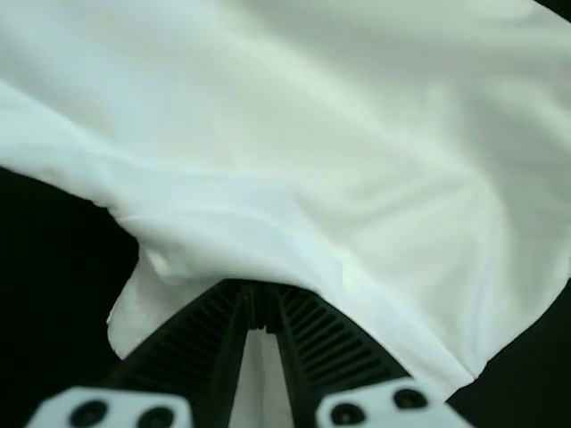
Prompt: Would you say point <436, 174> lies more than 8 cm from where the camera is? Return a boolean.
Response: True

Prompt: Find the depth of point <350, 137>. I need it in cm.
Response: 14.9 cm.

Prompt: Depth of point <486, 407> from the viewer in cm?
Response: 16.8 cm.

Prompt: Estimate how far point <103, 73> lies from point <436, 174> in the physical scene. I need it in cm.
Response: 12.4 cm.

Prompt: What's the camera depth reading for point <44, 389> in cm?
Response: 14.8 cm.

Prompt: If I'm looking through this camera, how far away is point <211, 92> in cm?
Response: 14.1 cm.

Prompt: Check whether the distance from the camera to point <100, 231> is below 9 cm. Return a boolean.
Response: False

